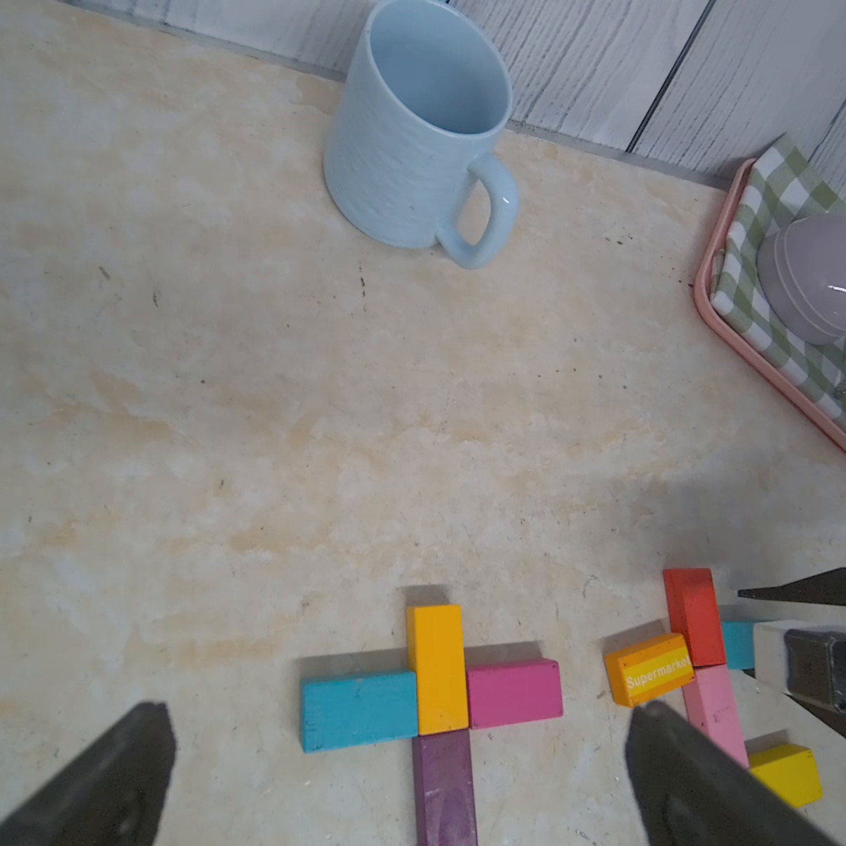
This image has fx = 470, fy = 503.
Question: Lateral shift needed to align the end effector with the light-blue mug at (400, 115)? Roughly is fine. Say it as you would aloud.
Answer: One centimetre right.

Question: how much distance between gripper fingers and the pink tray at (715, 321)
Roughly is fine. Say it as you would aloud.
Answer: Forty-four centimetres.

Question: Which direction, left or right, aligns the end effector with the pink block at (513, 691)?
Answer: Right.

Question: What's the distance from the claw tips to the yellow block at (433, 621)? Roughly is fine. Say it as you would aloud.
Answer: Seventeen centimetres.

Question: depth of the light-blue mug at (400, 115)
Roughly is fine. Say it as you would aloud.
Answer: Twenty-five centimetres.

